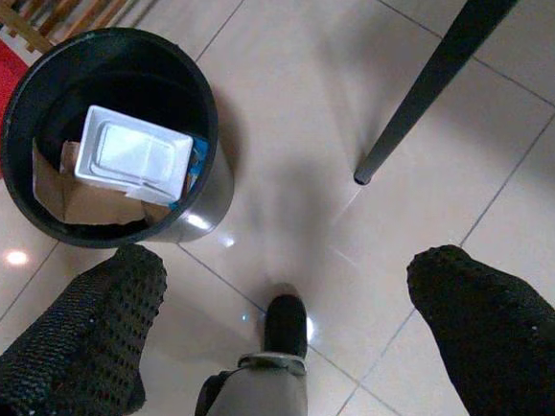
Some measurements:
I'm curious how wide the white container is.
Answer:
Maybe 0.10 meters.
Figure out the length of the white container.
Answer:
0.15 meters or so.
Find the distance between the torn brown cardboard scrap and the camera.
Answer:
The torn brown cardboard scrap sits about 0.51 meters away.
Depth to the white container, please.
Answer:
The white container sits about 0.55 meters away.
